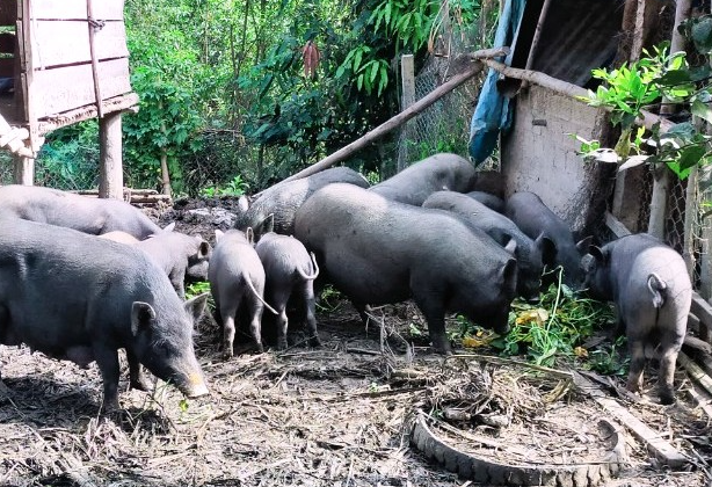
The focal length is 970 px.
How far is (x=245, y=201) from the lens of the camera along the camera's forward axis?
8128 mm

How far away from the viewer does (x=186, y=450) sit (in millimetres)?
4630

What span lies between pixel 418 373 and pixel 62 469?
210 cm

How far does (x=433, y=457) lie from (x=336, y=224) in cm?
248

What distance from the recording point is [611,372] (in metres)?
5.85

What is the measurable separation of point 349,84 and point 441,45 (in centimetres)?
242

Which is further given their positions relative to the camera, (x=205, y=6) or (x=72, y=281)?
(x=205, y=6)

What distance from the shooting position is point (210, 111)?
642 inches

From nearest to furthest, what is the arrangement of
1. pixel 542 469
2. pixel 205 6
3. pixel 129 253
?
pixel 542 469
pixel 129 253
pixel 205 6

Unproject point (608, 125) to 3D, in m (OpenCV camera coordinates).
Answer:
(1.76, -0.82, 6.80)

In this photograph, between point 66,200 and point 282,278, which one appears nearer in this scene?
point 282,278

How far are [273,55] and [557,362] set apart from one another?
8.78 m

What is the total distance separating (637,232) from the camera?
690 cm

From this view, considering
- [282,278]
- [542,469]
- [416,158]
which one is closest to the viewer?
[542,469]

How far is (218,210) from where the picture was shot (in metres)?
10.4

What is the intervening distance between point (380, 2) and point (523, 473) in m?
9.31

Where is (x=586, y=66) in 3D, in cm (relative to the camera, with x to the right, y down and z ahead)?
(195, -150, 827)

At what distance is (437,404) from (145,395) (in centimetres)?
161

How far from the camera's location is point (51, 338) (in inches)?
198

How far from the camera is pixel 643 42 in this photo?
21.6 feet

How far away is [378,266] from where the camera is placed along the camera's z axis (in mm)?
6361

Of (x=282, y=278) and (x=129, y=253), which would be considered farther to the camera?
(x=282, y=278)

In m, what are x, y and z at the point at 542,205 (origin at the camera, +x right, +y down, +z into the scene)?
(1.46, -0.30, 7.64)
